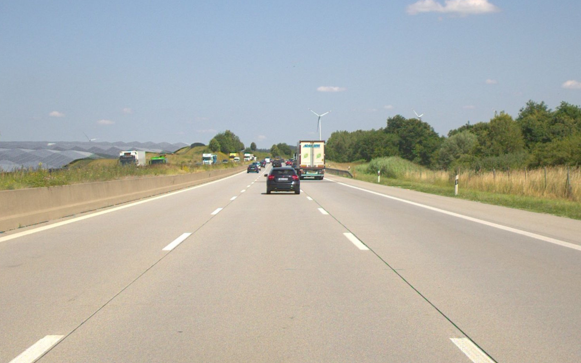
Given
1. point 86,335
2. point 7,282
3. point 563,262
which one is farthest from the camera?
point 563,262

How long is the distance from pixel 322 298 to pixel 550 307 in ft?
8.41

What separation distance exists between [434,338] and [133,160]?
5092 centimetres

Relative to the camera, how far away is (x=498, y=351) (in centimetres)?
1110

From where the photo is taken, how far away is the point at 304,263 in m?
20.8

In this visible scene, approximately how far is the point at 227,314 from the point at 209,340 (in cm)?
198

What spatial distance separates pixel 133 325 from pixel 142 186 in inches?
1788

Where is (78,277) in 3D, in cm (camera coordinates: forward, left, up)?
(1808, 285, -128)

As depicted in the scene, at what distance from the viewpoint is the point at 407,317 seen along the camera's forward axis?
44.3 ft

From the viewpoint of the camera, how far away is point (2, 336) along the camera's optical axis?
470 inches

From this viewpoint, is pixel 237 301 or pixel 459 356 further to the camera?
pixel 237 301

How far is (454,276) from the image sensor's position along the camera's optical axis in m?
18.5

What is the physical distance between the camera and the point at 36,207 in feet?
109

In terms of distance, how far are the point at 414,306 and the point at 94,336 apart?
405 centimetres

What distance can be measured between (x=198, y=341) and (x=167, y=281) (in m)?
5.92

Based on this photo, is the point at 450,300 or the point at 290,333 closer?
the point at 290,333

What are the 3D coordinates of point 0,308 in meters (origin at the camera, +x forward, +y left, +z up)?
(14.03, 3.03, -1.32)

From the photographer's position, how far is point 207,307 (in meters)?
14.4

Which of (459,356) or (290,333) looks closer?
(459,356)

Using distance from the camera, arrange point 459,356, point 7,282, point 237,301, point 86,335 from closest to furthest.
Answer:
point 459,356, point 86,335, point 237,301, point 7,282

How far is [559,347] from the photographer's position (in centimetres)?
1140

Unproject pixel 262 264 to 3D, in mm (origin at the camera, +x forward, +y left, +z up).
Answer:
(20169, 427, -1244)

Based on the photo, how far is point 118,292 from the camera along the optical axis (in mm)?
15957
